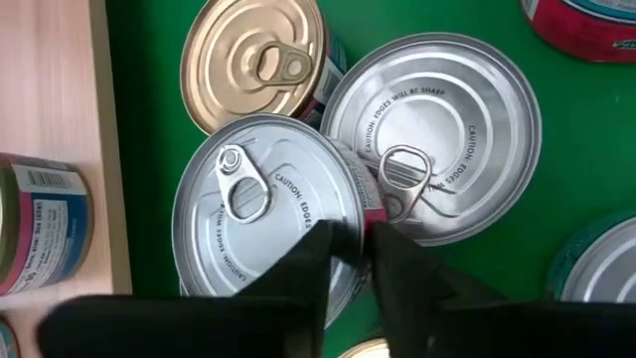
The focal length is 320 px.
- What distance separates the gold-lidded round tin located at (253, 60) from the spot at (507, 29)?
- roughly 121 mm
- Which one's nearer, the red side label located at (375, 216) or the gold-lidded round tin located at (253, 60)?
- the red side label
- More than 300 mm between the camera and the spot at (85, 260)?
- no
- At what distance from the camera does the spot at (66, 248) appear?
- roughly 182 mm
- Depth reading at the spot at (545, 211)?
- roughly 137 mm
